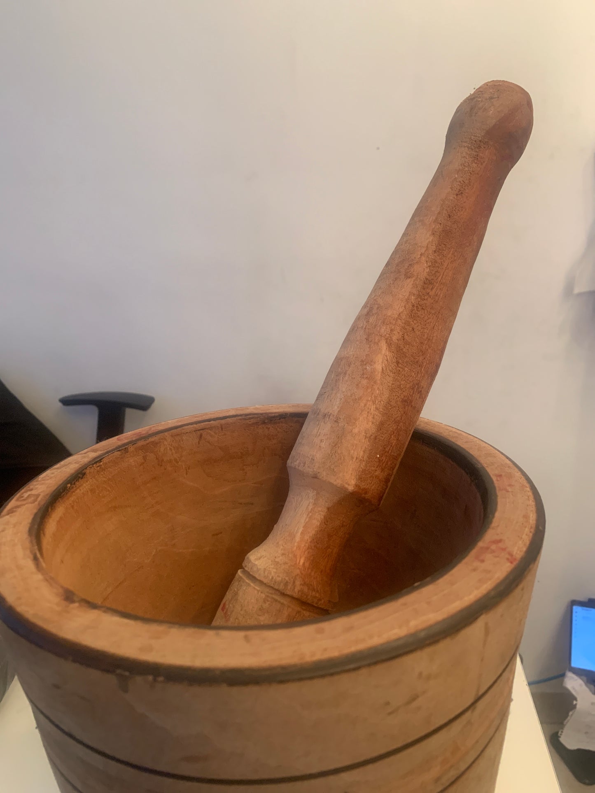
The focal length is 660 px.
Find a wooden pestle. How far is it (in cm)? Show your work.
Location: (384, 370)
Endpoints: (257, 624), (515, 85)
Size in the image = sqrt((515 - 257)^2 + (624 - 85)^2) = 598 px
Physical size ≈ 24.0 cm
Distance = focal length * physical size / size in the image = 660 * 24.0 / 598 = 26.5 cm
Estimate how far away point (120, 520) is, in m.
0.275
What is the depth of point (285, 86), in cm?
38.9
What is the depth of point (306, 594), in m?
0.253
